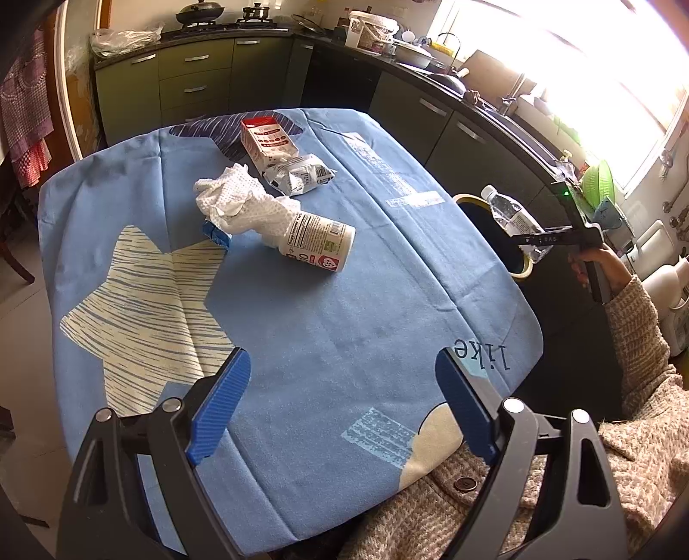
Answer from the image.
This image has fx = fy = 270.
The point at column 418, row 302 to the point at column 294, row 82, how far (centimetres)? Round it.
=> Looks like 178 cm.
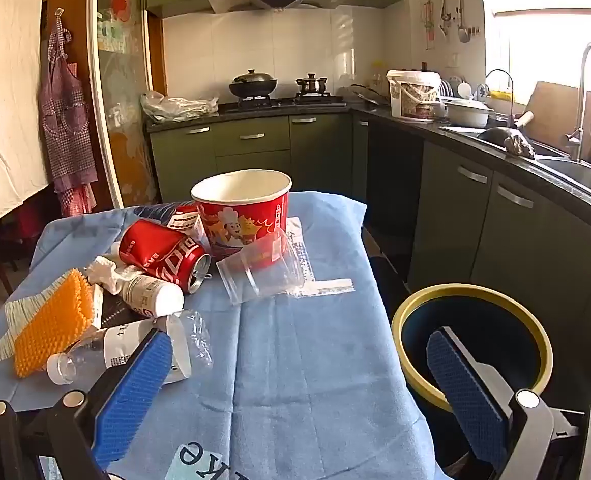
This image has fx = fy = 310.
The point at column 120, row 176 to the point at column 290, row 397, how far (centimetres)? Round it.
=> Looks like 151 cm.
